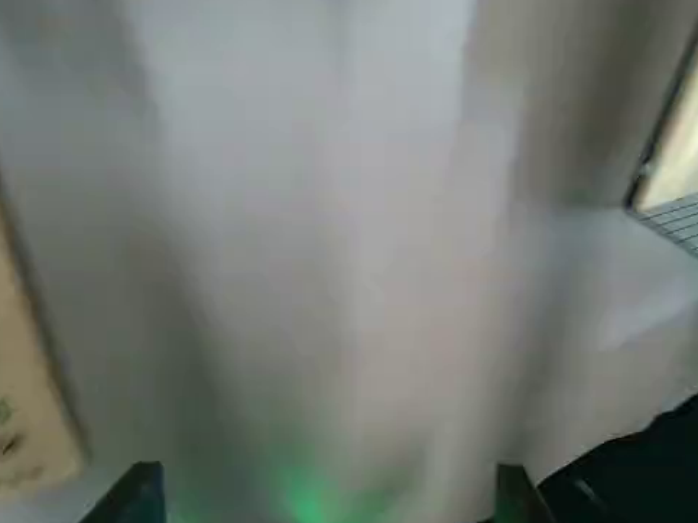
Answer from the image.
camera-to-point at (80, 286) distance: 0.299 m.
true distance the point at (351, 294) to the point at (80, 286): 0.177 m.
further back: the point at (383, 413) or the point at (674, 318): The point at (674, 318).
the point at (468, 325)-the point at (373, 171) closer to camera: The point at (373, 171).
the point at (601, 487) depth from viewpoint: 0.819 m.
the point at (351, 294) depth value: 0.401 m.
